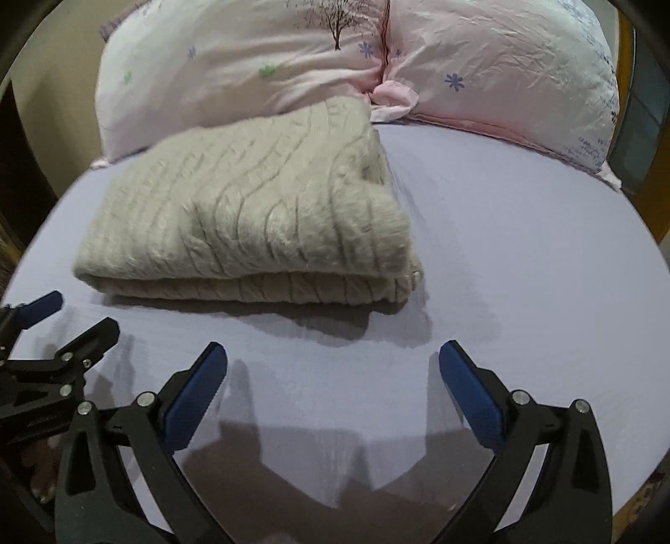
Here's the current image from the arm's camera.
The distance from the camera to the point at (358, 242) is 9.8 cm.
The 3D distance between the point at (454, 276) and the point at (210, 462) comes to 18.4 cm.
The point at (449, 105) lies at roughly 26.4 cm from the camera.
The scene depth at the point at (320, 232) is 9.9 cm.
The actual distance between the point at (547, 241) and the point at (314, 467) is close to 24.6 cm.
